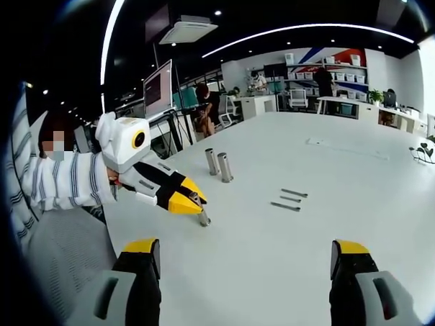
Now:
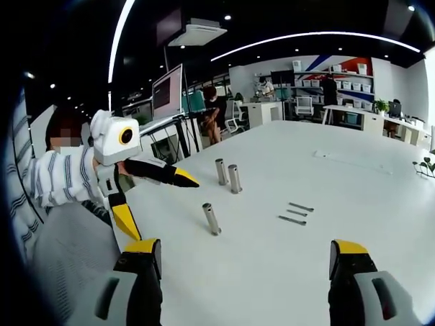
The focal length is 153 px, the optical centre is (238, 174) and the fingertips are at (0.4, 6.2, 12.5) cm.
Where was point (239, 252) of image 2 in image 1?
[230, 242]
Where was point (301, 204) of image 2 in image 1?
[294, 190]
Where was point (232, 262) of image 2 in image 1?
[224, 253]
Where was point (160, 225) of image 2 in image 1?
[152, 219]
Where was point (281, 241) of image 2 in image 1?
[273, 228]
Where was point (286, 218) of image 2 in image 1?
[279, 204]
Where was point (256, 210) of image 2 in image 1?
[248, 198]
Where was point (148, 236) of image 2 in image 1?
[139, 231]
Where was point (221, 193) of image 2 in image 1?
[212, 183]
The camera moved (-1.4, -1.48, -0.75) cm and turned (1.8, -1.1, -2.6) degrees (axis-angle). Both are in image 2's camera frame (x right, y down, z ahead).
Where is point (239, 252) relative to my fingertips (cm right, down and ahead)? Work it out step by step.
Match in image 1: (230, 242)
Lens distortion: small
Corrected for the turn = (230, 242) rotated by (-1.8, 1.1, 2.6) degrees = (230, 247)
Shift in x = 230 - 239 = -9 px, too small to triangulate
Depth by eye ~ 20.9 cm
Right of the camera ~ 0.2 cm
Down from the camera ~ 11.7 cm
From the fingertips = (right, down, depth) - fingertips = (0.2, 11.7, 20.9) - (0.4, 6.2, 12.5) = (-0.2, 5.5, 8.4) cm
Between the fingers? no
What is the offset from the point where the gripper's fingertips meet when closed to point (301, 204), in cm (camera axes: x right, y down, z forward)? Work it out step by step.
Match in image 1: (294, 190)
Lens distortion: small
Corrected for the turn = (294, 190) rotated by (-1.8, 1.1, 2.6) degrees = (297, 198)
Shift in y = 198 - 204 = -6 px, too small to triangulate
Depth by eye ~ 28.1 cm
Right of the camera ~ 12.6 cm
Down from the camera ~ 6.0 cm
From the fingertips = (right, down, depth) - fingertips = (12.6, 6.0, 28.1) - (0.4, 6.2, 12.5) = (12.2, -0.2, 15.6) cm
Between the fingers? no
